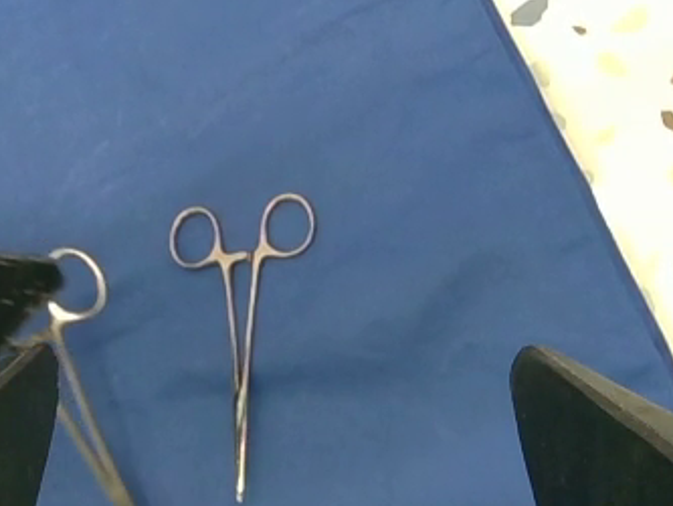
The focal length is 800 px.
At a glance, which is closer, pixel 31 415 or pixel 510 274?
pixel 31 415

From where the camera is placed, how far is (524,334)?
12.15 inches

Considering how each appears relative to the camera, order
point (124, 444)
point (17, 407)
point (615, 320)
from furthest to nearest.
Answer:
point (124, 444) → point (615, 320) → point (17, 407)

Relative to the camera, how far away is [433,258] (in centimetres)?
32.1

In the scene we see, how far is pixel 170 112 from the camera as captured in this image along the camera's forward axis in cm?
35.9

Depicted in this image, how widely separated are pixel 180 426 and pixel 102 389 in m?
0.040

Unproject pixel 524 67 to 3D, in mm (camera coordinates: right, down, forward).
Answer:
(76, -75, 328)

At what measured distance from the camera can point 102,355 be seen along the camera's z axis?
34.5 cm

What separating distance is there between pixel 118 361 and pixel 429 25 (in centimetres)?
19.6

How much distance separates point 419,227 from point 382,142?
0.130ft

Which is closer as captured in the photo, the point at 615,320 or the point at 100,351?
the point at 615,320

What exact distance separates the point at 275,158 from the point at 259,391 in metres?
0.099

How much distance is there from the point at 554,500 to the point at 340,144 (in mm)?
229

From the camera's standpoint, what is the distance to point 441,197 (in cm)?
32.5

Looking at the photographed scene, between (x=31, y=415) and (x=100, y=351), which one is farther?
(x=100, y=351)

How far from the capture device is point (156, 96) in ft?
1.189

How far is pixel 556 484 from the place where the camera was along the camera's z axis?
12.8 centimetres

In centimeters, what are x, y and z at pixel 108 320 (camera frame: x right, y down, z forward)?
(-10.2, 3.0, 34.8)

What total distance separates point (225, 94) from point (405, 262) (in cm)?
11.2

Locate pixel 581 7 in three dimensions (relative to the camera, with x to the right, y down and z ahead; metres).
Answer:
(0.101, -0.102, 0.337)

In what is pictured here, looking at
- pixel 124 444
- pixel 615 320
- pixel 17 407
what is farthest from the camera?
pixel 124 444

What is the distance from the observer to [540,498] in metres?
0.137

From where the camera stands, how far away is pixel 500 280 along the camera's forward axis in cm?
31.3
